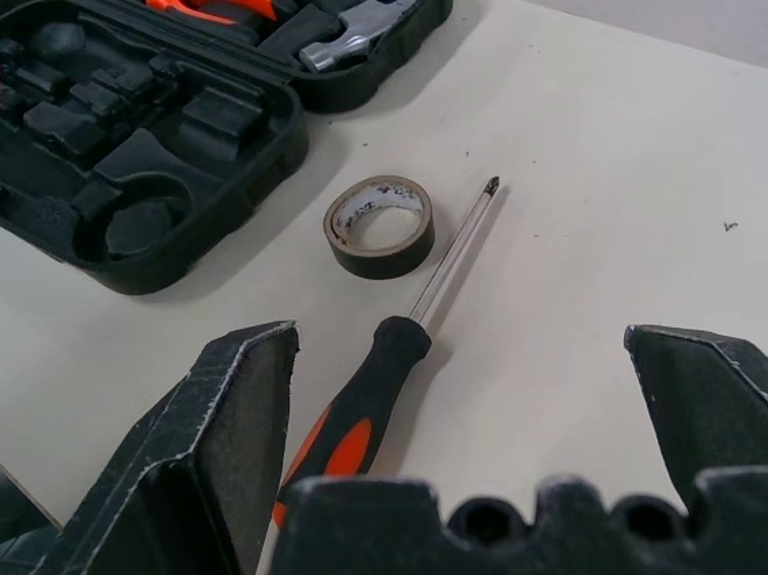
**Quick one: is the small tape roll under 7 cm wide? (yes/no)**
Yes.

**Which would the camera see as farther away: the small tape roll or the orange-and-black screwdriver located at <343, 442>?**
It would be the small tape roll.

